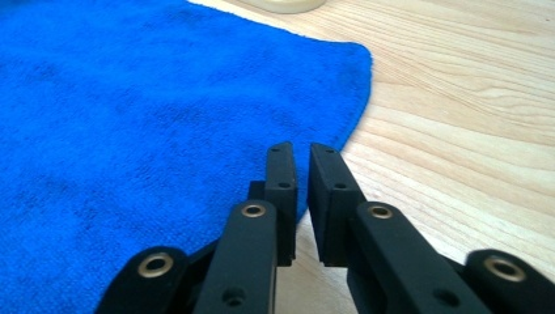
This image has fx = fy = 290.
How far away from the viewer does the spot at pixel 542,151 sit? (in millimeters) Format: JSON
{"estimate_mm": 141}
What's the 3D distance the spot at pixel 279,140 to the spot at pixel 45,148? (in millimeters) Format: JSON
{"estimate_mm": 104}
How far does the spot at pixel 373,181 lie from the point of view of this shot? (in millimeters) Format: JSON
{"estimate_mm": 134}
